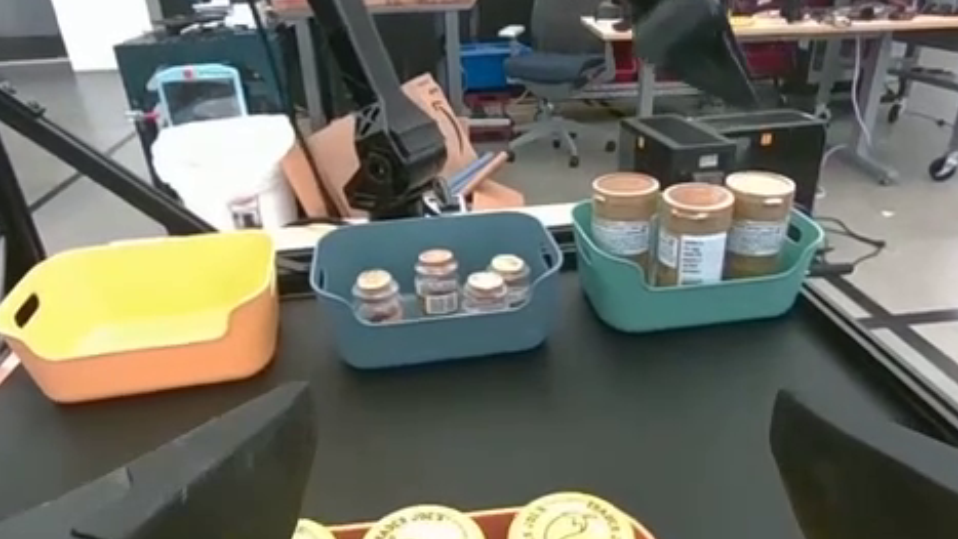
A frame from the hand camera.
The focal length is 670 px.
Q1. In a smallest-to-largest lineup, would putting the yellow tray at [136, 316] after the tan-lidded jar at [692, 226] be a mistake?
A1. no

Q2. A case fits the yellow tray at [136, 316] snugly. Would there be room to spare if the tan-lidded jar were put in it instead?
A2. yes

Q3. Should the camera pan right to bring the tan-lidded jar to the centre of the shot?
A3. yes

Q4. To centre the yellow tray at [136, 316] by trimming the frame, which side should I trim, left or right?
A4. right

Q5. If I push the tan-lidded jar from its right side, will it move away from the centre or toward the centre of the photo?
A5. toward the centre

